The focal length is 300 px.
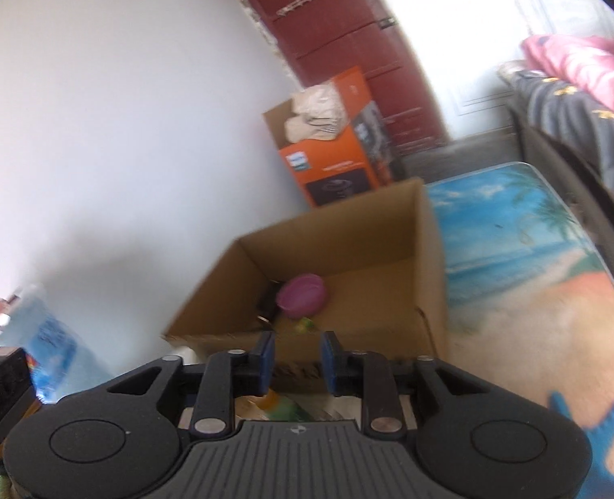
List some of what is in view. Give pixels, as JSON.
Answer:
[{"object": "cardboard box", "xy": [430, 249]}]

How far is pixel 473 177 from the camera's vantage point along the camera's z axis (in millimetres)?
466

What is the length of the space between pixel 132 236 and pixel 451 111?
1822 millimetres

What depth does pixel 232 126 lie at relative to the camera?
1293 mm

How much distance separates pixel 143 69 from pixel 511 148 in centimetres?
180.2

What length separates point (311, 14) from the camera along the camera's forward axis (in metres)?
1.47

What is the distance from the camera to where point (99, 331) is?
0.69 m

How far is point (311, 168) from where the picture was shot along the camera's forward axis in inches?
54.30

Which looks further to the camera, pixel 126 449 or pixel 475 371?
pixel 475 371

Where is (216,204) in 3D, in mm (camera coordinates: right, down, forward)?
(-354, -179, 1147)

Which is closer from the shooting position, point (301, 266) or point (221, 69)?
point (301, 266)

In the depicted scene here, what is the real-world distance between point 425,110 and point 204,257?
1.56 metres

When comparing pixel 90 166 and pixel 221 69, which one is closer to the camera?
pixel 90 166

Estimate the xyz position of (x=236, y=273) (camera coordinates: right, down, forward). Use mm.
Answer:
(-107, 36, 447)

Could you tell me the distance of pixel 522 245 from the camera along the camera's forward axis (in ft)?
0.96

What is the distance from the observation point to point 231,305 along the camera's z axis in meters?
0.42

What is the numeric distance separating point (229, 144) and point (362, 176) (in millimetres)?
605

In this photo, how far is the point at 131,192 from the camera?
2.802 feet
